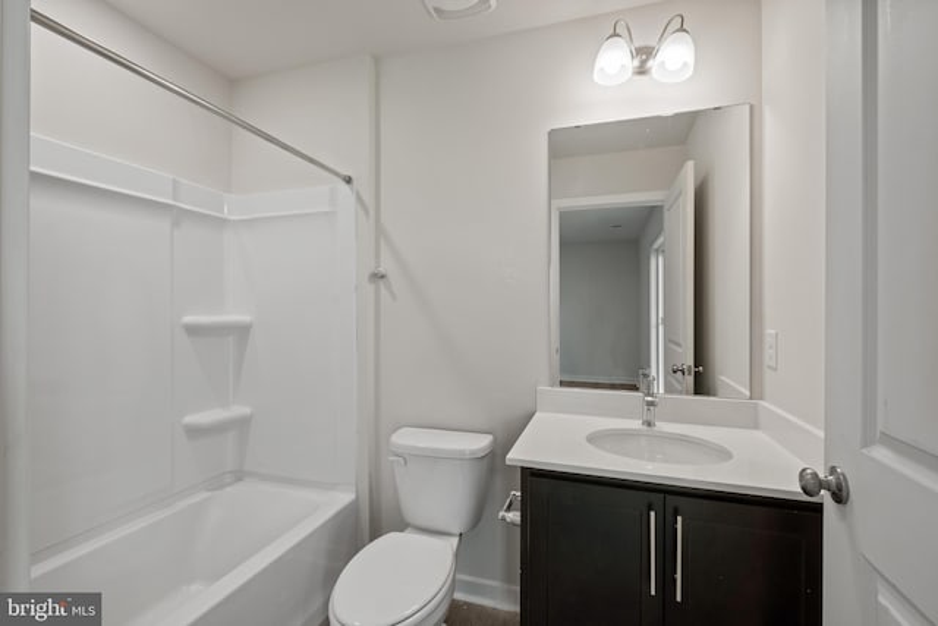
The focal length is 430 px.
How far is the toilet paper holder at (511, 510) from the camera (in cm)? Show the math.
Opposite edges: (514, 490), (514, 526)
Actual size: about 13.6 cm
Size in the image = 526 - 490 = 36 px
Distance = focal length * actual size / size in the image = 430 * 13.6 / 36 = 162.4 cm
